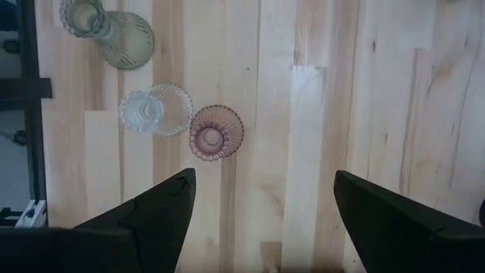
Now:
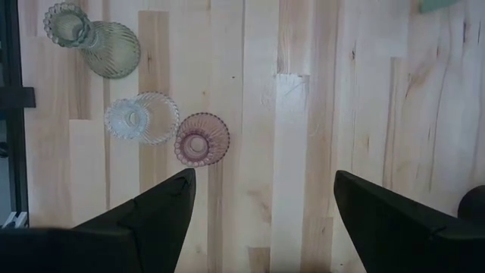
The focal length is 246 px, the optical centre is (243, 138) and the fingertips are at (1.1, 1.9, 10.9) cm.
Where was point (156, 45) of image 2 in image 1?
[170, 36]
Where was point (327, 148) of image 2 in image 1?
[343, 142]
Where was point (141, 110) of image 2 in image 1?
[156, 102]
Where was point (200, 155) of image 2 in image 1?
[215, 149]
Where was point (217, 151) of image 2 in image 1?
[231, 144]
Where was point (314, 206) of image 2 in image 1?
[327, 202]
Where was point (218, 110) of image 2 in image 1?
[232, 102]
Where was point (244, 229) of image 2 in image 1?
[256, 223]
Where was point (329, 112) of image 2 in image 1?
[346, 106]
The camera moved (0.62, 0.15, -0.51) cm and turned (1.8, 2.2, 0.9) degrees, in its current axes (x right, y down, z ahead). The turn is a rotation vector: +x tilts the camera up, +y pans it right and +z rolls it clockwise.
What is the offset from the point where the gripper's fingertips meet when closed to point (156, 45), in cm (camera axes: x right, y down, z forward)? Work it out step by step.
Match in image 1: (170, 36)
Lens distortion: small
Corrected for the turn = (170, 36) rotated by (-1.8, -2.2, -0.9) degrees = (159, 45)
Parallax in x = 159 - 156 = 3 px, too small to triangulate
Depth: about 30.8 cm
Right of the camera = (x - centre x) * depth / focal length = (156 - 243) * 30.8 / 246 = -10.9 cm
Down from the camera = (y - centre y) * depth / focal length = (45 - 138) * 30.8 / 246 = -11.6 cm
From the fingertips = (right, down, depth) - fingertips = (-10.9, -11.6, 30.8) - (1.1, 1.9, 10.9) = (-12.0, -13.5, 19.9) cm
Between the fingers? no
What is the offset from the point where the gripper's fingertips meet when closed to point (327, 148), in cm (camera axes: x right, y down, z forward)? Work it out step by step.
Match in image 1: (343, 142)
Lens distortion: small
Corrected for the turn = (343, 142) rotated by (-1.8, -2.2, -0.9) degrees = (332, 148)
Parallax in x = 332 - 327 = 5 px, too small to triangulate
Depth: about 33.2 cm
Right of the camera = (x - centre x) * depth / focal length = (327 - 243) * 33.2 / 246 = 11.3 cm
Down from the camera = (y - centre y) * depth / focal length = (148 - 138) * 33.2 / 246 = 1.3 cm
From the fingertips = (right, down, depth) - fingertips = (11.3, 1.3, 33.2) - (1.1, 1.9, 10.9) = (10.2, -0.6, 22.3) cm
Between the fingers? no
